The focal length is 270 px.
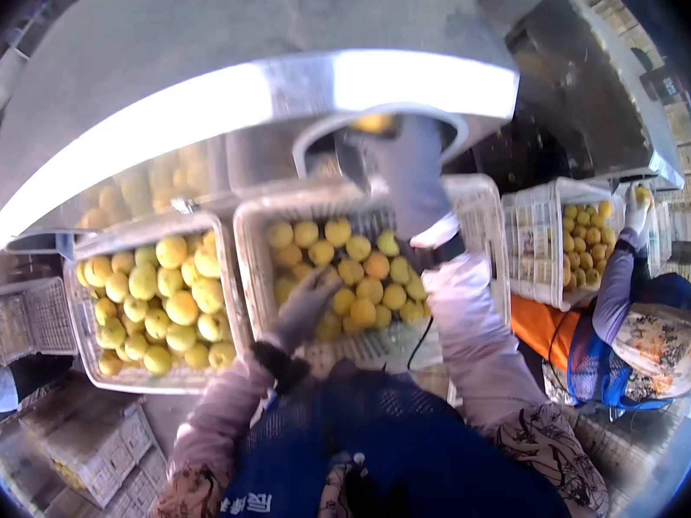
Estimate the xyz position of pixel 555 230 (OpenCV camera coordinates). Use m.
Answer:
(0.549, -0.079, 0.528)

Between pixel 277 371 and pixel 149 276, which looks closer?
pixel 277 371

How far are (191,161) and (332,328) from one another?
52.2 cm

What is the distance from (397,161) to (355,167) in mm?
114

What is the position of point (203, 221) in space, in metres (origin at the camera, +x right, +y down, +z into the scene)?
(-0.262, -0.072, 0.438)

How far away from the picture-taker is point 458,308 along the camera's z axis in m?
0.289

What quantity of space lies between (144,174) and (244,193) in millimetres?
284

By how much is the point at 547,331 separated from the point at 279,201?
2.461ft

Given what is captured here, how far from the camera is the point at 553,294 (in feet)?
1.767

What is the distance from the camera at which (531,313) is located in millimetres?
633

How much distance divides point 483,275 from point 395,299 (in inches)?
16.72

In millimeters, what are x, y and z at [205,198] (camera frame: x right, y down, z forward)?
(-239, -106, 401)

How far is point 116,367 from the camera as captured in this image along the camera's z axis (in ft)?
1.513

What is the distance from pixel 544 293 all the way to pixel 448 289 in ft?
1.713

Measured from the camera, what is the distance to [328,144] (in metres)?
0.370

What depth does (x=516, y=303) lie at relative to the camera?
0.698 m

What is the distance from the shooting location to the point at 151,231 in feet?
1.416

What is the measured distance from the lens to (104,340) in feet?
1.380

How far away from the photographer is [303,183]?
1.452 ft
